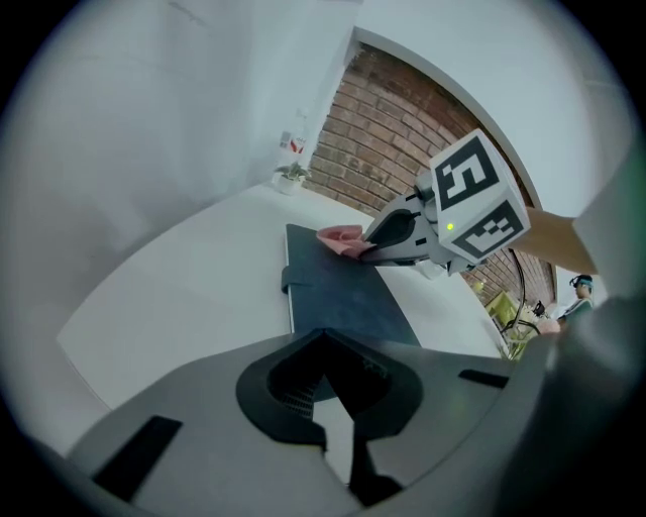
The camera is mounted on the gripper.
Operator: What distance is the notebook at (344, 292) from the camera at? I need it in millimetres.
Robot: 157 millimetres
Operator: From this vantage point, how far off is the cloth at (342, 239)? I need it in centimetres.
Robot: 18.9 centimetres
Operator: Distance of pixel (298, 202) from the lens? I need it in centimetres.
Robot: 36.6 centimetres
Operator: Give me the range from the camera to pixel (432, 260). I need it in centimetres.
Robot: 12.8 centimetres
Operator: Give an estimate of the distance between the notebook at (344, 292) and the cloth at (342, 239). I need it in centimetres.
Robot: 6.7 centimetres
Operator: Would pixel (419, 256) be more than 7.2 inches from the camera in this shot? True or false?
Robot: False
